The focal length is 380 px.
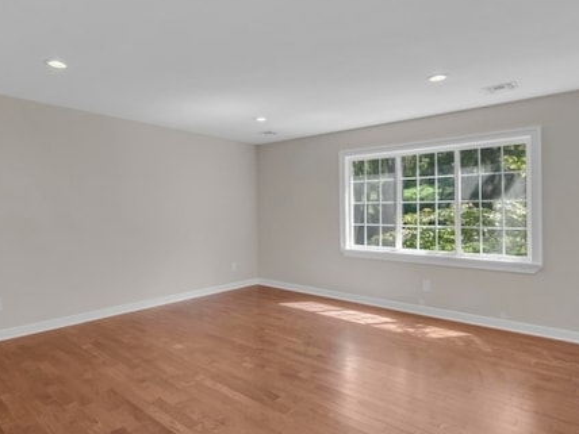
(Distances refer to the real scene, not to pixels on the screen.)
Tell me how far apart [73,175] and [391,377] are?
148 inches

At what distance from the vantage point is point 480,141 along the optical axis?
14.4ft

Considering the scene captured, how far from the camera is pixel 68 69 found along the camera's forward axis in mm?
2842

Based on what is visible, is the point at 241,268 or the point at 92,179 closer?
the point at 92,179

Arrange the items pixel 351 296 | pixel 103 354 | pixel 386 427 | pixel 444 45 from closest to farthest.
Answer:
pixel 386 427 → pixel 444 45 → pixel 103 354 → pixel 351 296

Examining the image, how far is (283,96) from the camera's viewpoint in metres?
3.73

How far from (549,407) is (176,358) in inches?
106

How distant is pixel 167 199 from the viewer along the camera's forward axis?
16.4ft

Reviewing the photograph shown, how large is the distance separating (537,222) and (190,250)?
4148 mm

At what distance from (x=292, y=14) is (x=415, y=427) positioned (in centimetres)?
252

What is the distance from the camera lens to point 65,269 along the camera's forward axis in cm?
392

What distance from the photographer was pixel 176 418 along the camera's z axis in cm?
225

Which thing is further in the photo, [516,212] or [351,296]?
[351,296]

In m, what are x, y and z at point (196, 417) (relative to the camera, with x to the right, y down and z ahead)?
(-0.58, 1.24, 2.28)

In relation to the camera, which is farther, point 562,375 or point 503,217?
point 503,217

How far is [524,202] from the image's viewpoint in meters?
4.16

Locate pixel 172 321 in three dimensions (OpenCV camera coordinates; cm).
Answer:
(-136, 120, 421)

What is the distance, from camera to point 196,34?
2356mm

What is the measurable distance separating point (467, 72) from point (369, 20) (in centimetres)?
135

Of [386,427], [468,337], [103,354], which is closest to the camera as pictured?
[386,427]

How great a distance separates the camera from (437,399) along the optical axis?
2.65 metres

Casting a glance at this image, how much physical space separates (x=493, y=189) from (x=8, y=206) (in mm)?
5103

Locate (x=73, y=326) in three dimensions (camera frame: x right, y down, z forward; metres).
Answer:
(-2.38, 1.20, 3.91)
